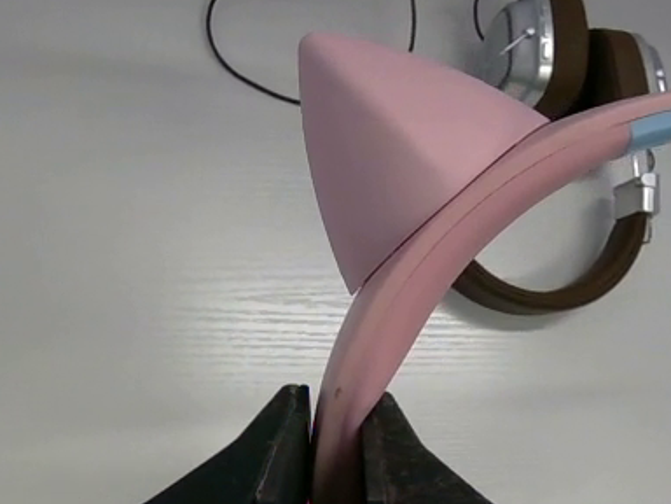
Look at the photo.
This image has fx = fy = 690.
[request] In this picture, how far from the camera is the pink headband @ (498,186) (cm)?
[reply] 11.7 cm.
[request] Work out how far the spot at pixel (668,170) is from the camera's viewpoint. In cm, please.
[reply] 48.5 cm.
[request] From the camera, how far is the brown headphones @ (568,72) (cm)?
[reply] 40.7 cm.
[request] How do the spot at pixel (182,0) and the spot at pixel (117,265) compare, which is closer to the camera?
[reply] The spot at pixel (117,265).
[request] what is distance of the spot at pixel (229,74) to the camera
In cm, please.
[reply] 42.2 cm.
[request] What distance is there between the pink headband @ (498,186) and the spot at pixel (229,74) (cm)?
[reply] 33.1 cm.
